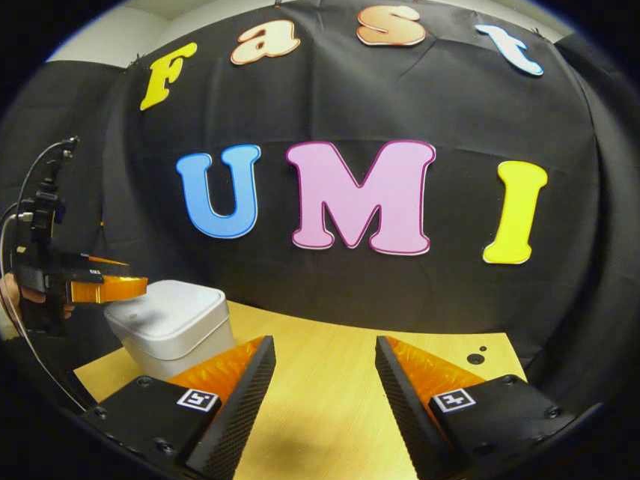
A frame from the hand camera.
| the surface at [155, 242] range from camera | 35.7 inches |
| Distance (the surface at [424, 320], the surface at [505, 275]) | 11.7 inches |
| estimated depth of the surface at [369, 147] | 20.5 inches |
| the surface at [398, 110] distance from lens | 18.3 inches |
